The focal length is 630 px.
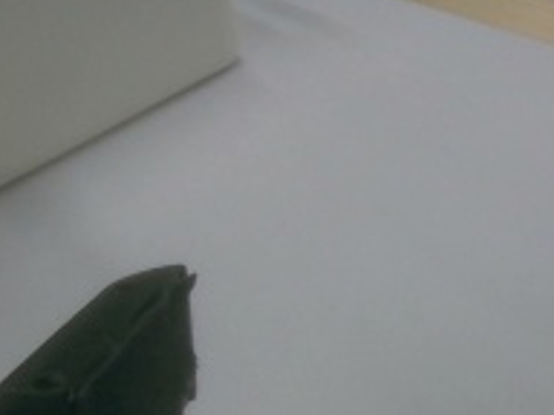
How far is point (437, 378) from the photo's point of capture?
0.218 meters

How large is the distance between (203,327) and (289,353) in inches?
1.59

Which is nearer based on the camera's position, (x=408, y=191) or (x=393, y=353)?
(x=393, y=353)

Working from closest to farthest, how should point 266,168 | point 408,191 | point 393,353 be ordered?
point 393,353 → point 408,191 → point 266,168

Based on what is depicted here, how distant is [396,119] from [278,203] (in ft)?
0.290

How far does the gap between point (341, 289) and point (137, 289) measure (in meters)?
0.179

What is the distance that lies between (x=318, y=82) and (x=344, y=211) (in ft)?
0.408

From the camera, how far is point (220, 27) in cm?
40.0

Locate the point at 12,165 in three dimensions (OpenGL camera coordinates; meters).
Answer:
(-0.139, 0.021, -0.358)

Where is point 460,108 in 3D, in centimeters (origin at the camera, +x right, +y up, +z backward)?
(10.3, 5.6, -34.5)

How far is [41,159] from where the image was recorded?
366mm

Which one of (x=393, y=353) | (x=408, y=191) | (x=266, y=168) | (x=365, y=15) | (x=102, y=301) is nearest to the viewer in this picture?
(x=102, y=301)

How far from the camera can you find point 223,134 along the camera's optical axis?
0.366 m

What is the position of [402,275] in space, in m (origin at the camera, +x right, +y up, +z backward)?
(0.053, -0.029, -0.259)

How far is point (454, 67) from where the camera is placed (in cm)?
38.0

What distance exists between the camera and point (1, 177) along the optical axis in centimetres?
35.6

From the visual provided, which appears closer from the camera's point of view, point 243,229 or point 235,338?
point 235,338

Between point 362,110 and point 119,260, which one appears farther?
point 362,110

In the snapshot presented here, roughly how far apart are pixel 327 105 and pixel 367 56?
2.40 inches

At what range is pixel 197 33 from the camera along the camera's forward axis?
39.1 centimetres

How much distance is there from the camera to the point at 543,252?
0.831ft

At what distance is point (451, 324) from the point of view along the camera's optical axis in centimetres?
23.5

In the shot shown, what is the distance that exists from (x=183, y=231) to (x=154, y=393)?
228 millimetres
